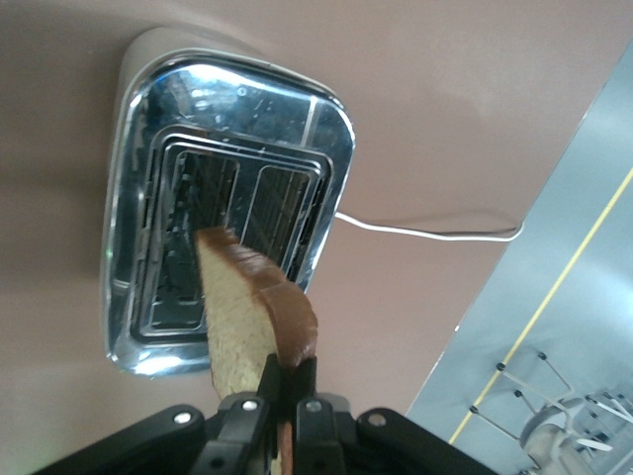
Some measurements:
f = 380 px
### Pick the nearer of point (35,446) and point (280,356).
point (280,356)

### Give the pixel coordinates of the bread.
(242,317)

